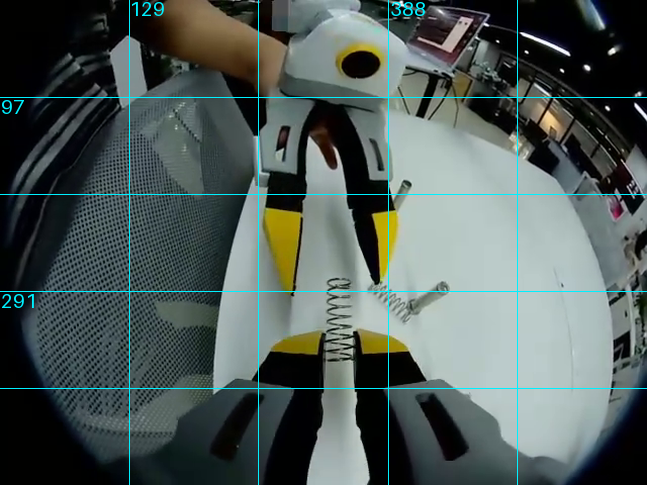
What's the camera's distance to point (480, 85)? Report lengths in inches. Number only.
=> 104.2
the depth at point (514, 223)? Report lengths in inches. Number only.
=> 11.8
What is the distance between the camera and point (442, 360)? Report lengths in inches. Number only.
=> 6.6
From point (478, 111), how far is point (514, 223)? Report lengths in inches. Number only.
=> 186.3
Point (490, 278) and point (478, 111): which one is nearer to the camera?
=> point (490, 278)
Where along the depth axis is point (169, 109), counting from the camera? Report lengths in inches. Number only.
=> 5.8
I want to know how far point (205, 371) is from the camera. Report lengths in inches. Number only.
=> 6.5
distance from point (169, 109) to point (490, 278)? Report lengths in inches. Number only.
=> 17.3
